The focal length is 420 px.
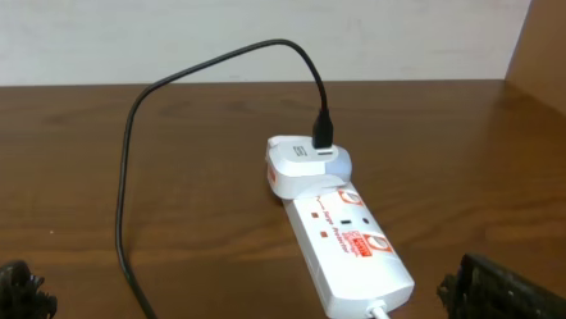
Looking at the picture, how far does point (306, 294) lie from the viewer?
1.018 feet

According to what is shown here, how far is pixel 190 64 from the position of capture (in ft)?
1.974

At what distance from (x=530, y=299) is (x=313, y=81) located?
60.0 centimetres

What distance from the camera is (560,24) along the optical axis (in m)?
0.640

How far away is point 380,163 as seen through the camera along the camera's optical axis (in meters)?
0.475

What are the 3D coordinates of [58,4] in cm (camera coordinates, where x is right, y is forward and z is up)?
(-29.5, 50.8, 20.4)

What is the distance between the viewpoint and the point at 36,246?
31.4cm

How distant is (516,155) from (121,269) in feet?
1.505

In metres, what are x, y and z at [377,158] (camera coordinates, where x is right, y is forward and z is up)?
(0.105, 0.485, 0.002)

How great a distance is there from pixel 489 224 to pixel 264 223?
208mm

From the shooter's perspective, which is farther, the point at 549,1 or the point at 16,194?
the point at 549,1

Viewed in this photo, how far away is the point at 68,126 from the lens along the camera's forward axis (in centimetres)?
47.3

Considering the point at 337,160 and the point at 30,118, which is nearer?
the point at 337,160

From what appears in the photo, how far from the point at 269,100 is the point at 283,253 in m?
0.289

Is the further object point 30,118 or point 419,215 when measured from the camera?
point 30,118

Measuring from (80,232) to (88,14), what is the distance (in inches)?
13.11

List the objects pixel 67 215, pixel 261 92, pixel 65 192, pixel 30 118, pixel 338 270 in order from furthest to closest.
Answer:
pixel 261 92, pixel 30 118, pixel 65 192, pixel 67 215, pixel 338 270

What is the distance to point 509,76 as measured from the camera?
73.9 centimetres

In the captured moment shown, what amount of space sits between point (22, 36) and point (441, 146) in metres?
0.559

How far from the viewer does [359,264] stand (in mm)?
305

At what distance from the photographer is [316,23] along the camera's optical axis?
2.022 feet

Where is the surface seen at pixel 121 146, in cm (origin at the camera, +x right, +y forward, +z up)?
(-18.1, 44.7, 1.4)

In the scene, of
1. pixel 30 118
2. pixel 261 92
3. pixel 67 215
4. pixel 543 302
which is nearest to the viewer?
pixel 543 302
